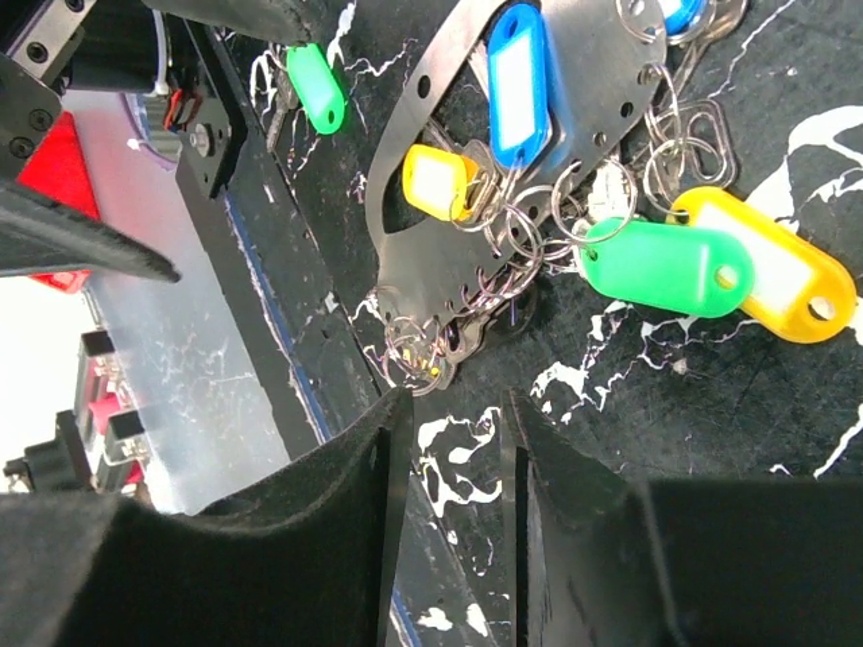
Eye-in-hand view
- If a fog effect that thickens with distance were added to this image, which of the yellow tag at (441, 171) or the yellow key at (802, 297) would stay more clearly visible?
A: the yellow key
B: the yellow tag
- A
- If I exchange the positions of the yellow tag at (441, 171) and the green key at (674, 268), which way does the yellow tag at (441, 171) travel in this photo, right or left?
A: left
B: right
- B
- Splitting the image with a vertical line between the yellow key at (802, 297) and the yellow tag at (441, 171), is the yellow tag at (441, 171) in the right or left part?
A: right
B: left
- B
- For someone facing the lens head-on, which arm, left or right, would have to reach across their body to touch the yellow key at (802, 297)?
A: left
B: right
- B
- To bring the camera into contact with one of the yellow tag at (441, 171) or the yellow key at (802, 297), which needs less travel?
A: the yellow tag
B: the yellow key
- B
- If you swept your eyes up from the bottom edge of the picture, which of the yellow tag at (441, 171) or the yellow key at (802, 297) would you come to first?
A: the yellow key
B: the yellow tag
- A
